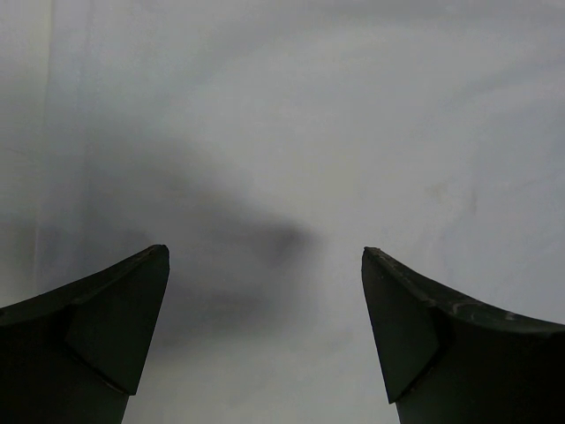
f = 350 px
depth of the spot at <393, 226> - 207 mm.
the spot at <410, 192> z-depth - 204 mm.
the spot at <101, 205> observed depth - 156 mm.
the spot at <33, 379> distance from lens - 69 mm.
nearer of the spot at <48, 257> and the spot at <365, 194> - The spot at <48, 257>.
